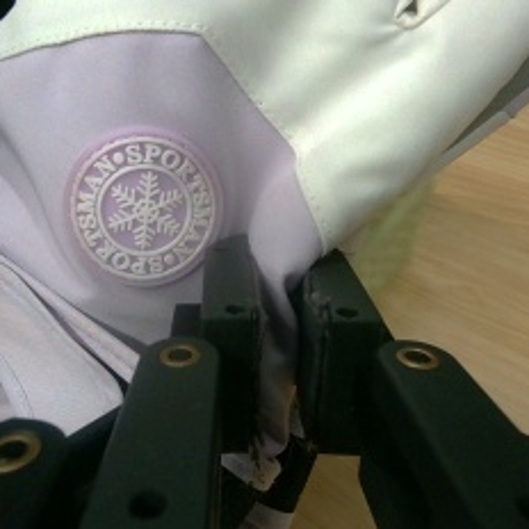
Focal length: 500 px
To hide the round snowflake badge, which half of the photo should you cover, the left or right? Answer: left
If you swept your gaze across the photo from one side edge to the other, which edge, left or right, should you start from to reach the round snowflake badge as early as possible? Answer: left
